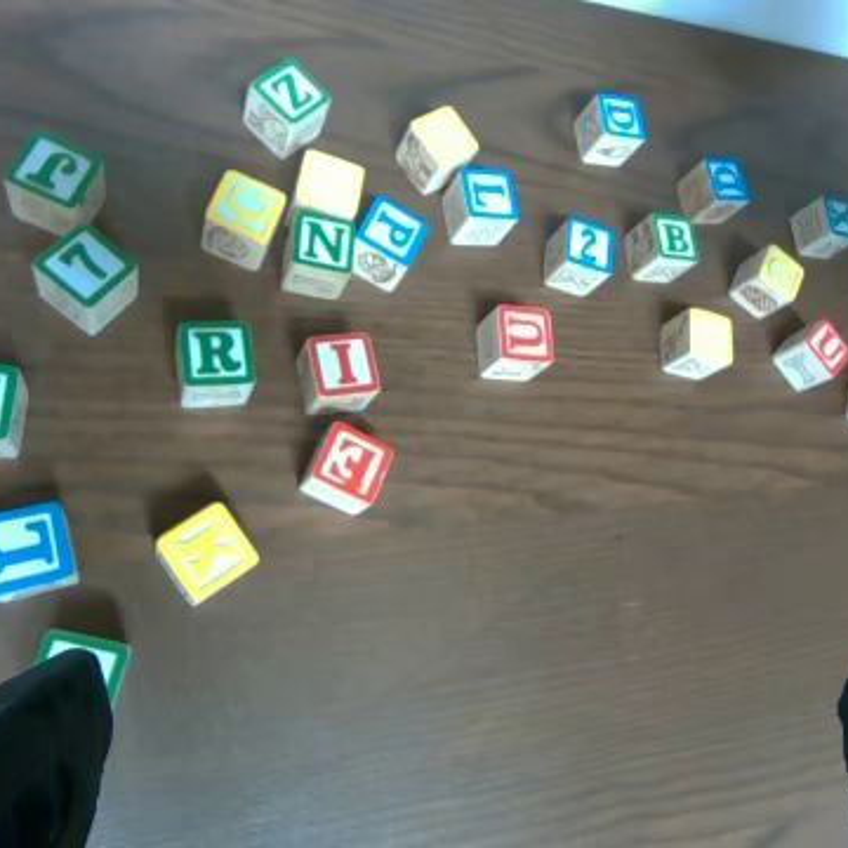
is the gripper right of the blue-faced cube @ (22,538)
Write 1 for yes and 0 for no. 1
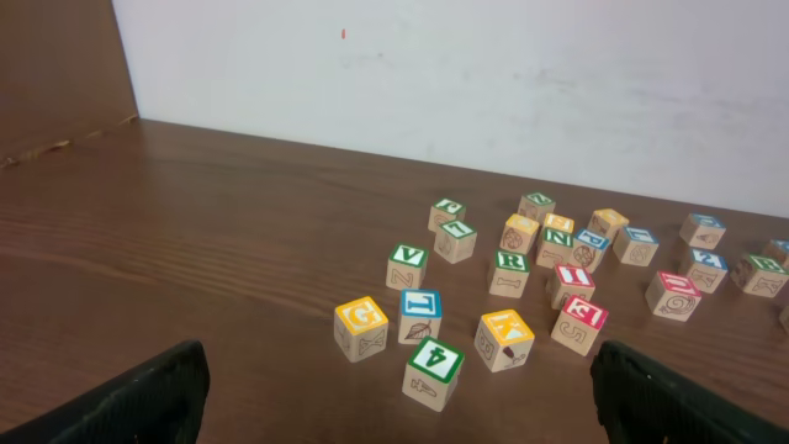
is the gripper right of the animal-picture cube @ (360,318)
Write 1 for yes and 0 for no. 1
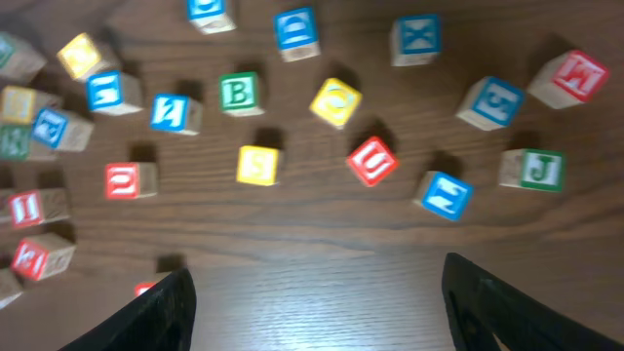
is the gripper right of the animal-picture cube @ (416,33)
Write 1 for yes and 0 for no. 0
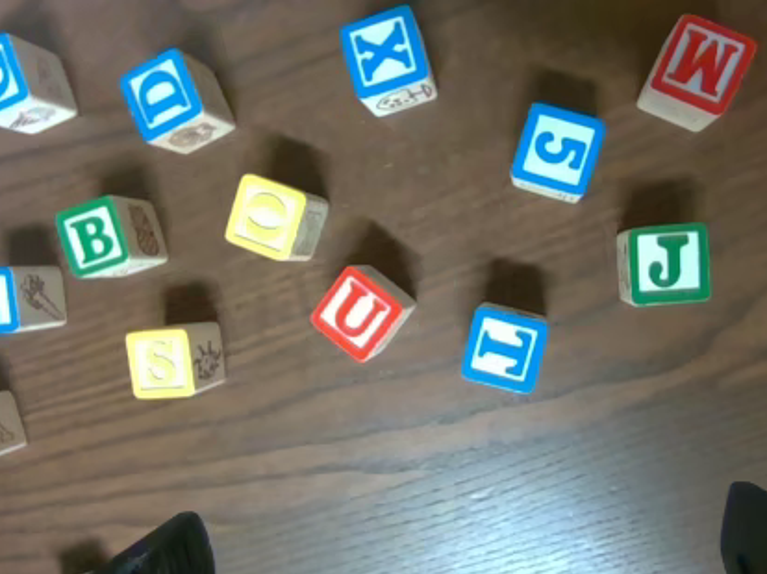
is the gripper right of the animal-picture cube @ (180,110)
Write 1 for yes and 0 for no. 1
